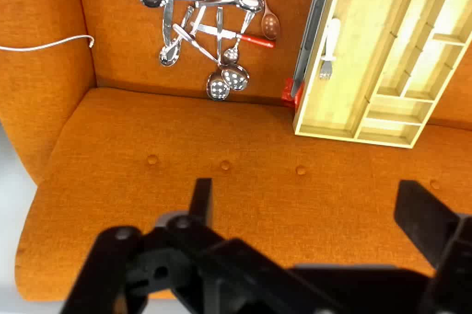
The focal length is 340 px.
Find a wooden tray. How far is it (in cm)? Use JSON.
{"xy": [410, 21], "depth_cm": 68.1}
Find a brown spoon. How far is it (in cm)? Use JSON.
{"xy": [271, 23], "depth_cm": 80.2}
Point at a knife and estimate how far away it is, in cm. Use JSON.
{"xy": [207, 29], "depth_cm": 81.9}
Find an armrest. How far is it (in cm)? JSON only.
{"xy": [15, 14], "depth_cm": 68.0}
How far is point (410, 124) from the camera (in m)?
0.802
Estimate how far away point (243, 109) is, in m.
0.913
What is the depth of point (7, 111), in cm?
80.1
